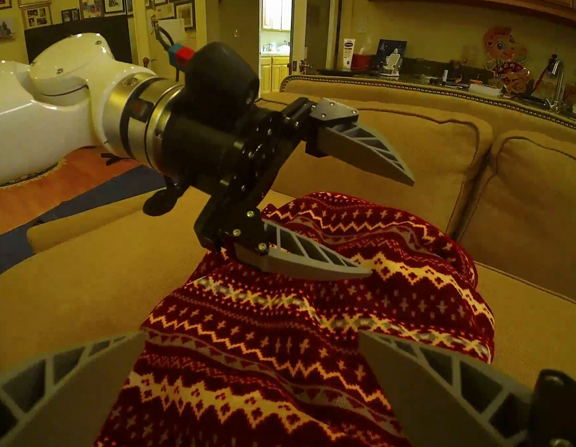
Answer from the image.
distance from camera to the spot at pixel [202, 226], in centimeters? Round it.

about 20 centimeters

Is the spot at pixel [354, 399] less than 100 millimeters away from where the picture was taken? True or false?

false

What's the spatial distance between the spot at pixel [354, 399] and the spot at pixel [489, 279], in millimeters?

about 415 millimeters

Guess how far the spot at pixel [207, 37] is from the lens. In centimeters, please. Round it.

about 316 centimeters

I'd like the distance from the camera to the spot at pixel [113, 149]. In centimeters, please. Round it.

about 25 centimeters

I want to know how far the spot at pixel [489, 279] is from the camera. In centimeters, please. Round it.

about 52 centimeters

